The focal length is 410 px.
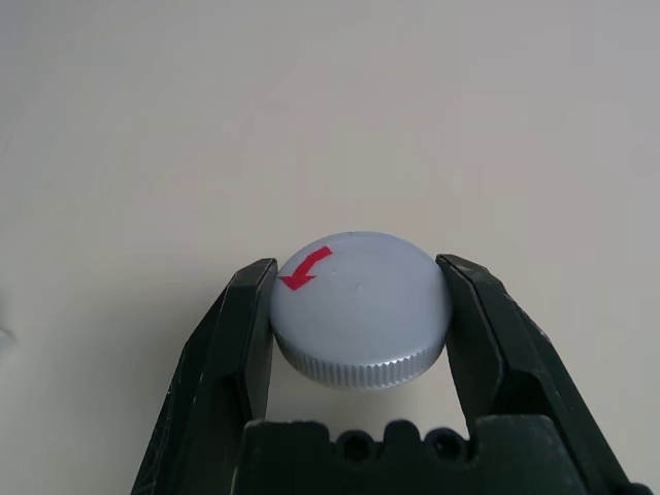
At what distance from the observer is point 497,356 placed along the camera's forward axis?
0.079m

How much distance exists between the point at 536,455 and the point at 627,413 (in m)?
0.118

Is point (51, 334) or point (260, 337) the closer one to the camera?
point (260, 337)

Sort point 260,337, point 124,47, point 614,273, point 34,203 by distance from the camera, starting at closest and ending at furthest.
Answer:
point 260,337 → point 614,273 → point 34,203 → point 124,47

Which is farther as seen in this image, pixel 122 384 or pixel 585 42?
pixel 585 42

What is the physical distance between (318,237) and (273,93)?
0.127m

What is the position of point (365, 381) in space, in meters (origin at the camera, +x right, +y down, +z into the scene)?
(0.010, 0.031, 0.094)

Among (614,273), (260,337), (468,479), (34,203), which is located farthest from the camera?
(34,203)

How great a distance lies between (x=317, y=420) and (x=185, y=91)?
24.5cm

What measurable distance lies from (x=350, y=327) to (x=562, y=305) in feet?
0.375

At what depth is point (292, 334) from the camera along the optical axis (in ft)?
0.329

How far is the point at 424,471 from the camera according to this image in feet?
0.185

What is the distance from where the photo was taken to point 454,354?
4.11 inches

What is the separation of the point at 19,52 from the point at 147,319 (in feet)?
1.122

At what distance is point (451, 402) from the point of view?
5.97 inches

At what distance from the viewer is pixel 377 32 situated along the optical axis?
0.299 meters

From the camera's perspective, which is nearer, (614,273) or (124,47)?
(614,273)

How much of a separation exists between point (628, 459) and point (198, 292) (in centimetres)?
17.9

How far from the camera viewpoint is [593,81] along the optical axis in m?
0.236

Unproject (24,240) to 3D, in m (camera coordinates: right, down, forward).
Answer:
(-0.165, -0.004, 0.224)

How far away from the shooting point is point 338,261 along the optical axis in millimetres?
115

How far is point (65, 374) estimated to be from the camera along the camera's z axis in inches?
7.01

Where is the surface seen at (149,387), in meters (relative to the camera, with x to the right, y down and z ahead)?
(-0.072, 0.059, 0.170)
